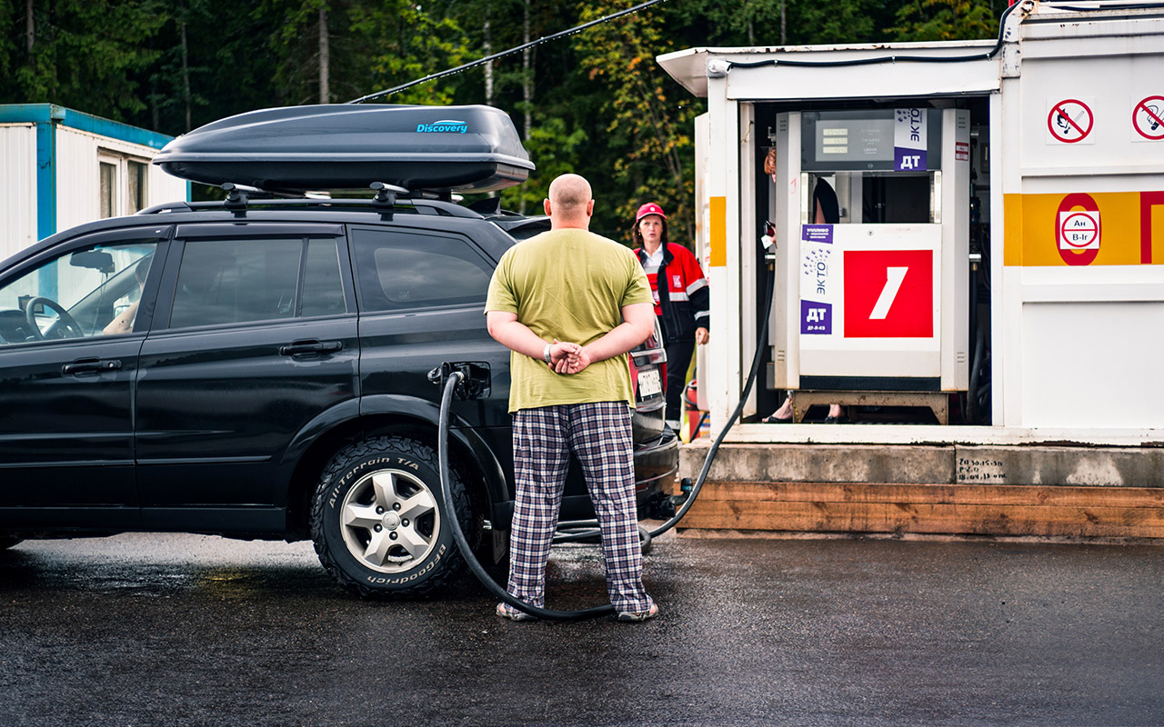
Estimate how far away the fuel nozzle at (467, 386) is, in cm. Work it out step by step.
Endpoints: (428, 378), (491, 378)
True size: about 27.2 cm
Size in the image = 491 - 428 = 63 px
Focal length: about 1290 px
Distance from the camera = focal length * true size / size in the image = 1290 * 27.2 / 63 = 557.0 cm
